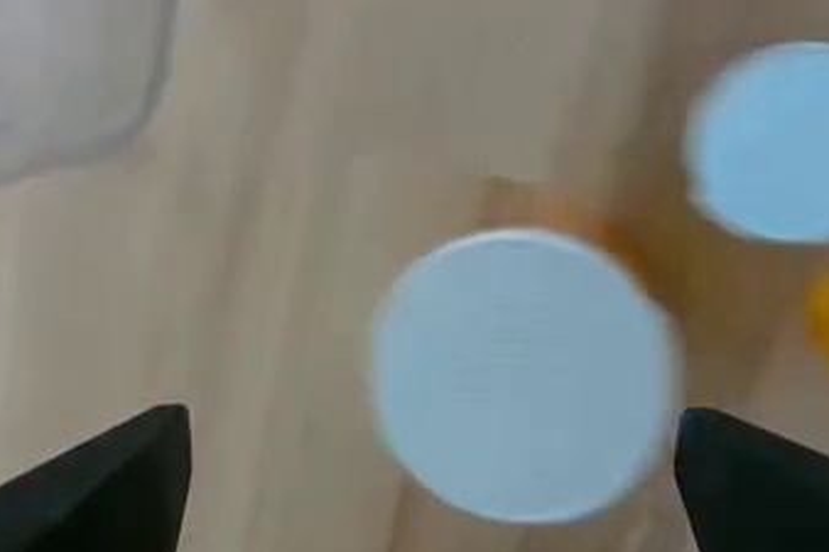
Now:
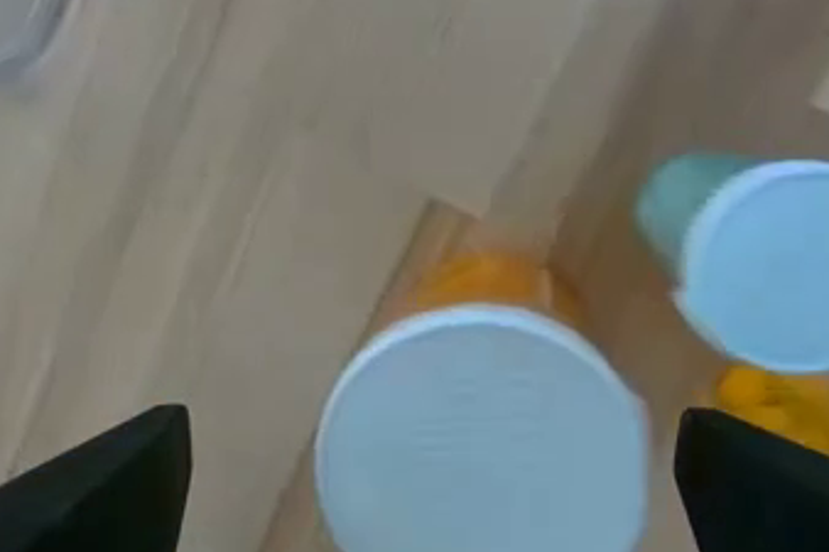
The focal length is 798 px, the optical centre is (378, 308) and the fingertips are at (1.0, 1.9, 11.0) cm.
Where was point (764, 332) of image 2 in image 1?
[784, 208]
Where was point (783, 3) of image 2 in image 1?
out of view
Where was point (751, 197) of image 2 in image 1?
[750, 85]
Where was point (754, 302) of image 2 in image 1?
[764, 181]
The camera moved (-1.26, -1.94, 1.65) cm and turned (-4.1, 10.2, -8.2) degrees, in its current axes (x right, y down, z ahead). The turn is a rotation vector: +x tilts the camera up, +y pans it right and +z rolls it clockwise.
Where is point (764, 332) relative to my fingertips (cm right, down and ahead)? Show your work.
In image 1: (784, 208)
Lens distortion: small
Without the rotation = (784, 208) rotated by (4.1, -10.2, 8.2) degrees = (635, 204)
Disparity in x = 635 - 764 = -129 px
Pixels from centre = 635 - 378 = 257 px
Depth = (focal length × move right - pixels from centre × move ahead) / disparity = (798 × (-1.26) - 257 × 1.65) / (-129) = (-1005.48 - 424.05) / (-129) = -1429.53 / (-129) = 11.1 cm
Right of the camera = (x - centre x) × depth / focal length = (764 - 378) × 11.1 / 798 = 5.4 cm
Down from the camera = (y - centre y) × depth / focal length = (332 - 308) × 11.1 / 798 = 0.3 cm
Offset = (right, down, depth) - fingertips = (5.4, 0.3, 11.1) - (1.0, 1.9, 11.0) = (4.4, -1.6, 0.1) cm
Between the fingers? maybe
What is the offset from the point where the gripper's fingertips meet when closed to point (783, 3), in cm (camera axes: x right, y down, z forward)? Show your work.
In image 1: out of view, so can't triangulate
Depth by eye ≈ 15.7 cm
Right of the camera ≈ 8.1 cm
Down from the camera ≈ -6.1 cm
Offset = (right, down, depth) - fingertips = (8.1, -6.1, 15.7) - (1.0, 1.9, 11.0) = (7.1, -8.0, 4.7) cm
Between the fingers? no
